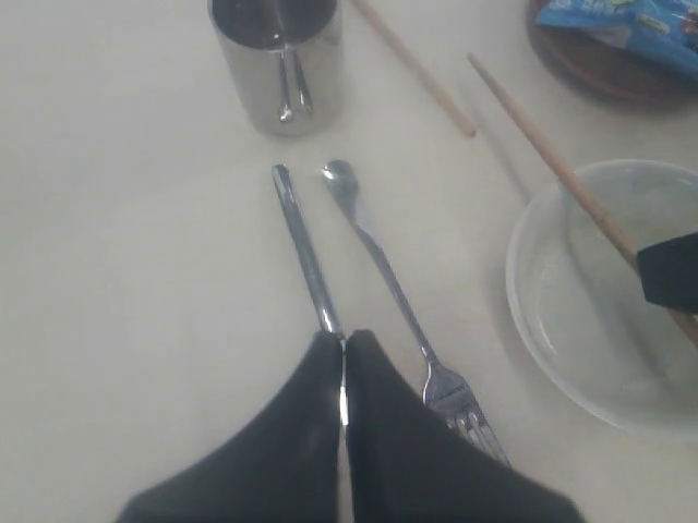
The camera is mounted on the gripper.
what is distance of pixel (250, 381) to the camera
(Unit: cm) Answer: 28.3cm.
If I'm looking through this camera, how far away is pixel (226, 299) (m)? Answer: 0.303m.
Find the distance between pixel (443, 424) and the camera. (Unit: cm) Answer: 7.7cm.
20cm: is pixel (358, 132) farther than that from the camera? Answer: Yes.
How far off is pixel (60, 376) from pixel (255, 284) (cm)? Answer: 11.2cm.
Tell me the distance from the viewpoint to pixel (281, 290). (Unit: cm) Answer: 30.4cm.
